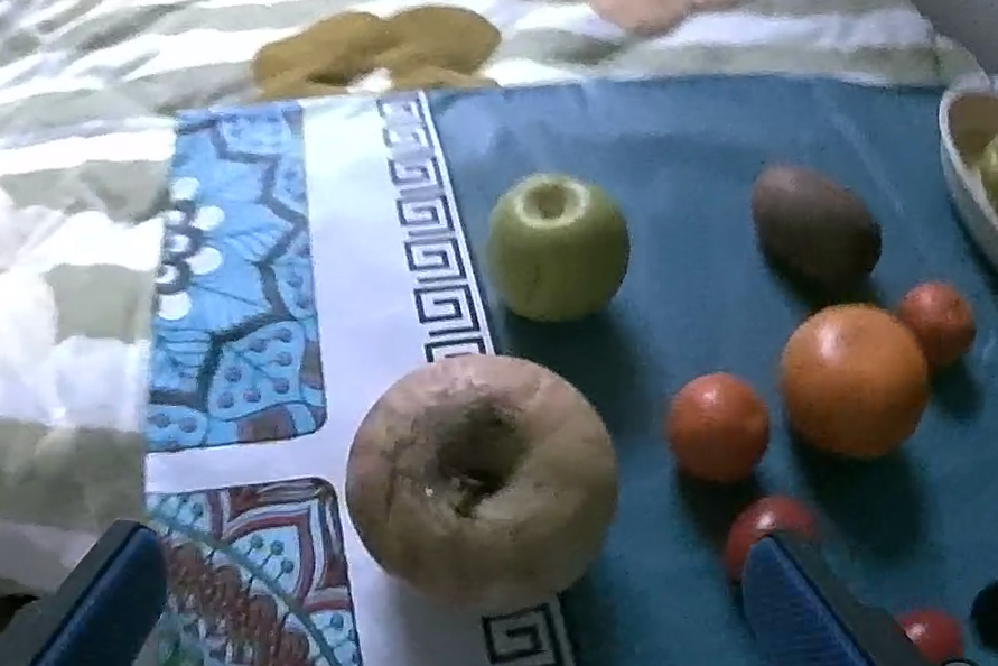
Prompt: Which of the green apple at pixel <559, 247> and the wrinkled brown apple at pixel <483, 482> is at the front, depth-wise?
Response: The wrinkled brown apple.

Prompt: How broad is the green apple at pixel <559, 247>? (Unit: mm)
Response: About 51mm.

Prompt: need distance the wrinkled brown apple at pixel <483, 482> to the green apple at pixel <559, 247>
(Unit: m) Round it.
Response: About 0.09m.

